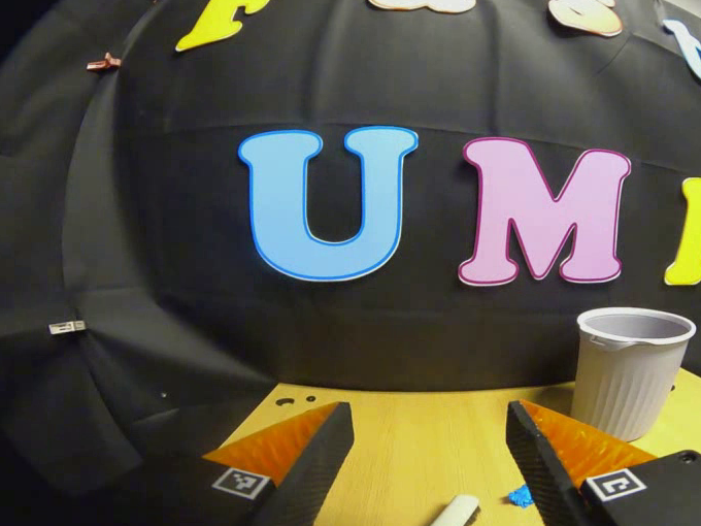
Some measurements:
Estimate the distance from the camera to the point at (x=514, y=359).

~0.606 m

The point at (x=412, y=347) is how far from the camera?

~0.635 m

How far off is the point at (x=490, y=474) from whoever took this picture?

~0.399 m

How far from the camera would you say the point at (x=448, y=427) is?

~0.556 m

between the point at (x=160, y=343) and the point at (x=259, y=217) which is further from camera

The point at (x=160, y=343)

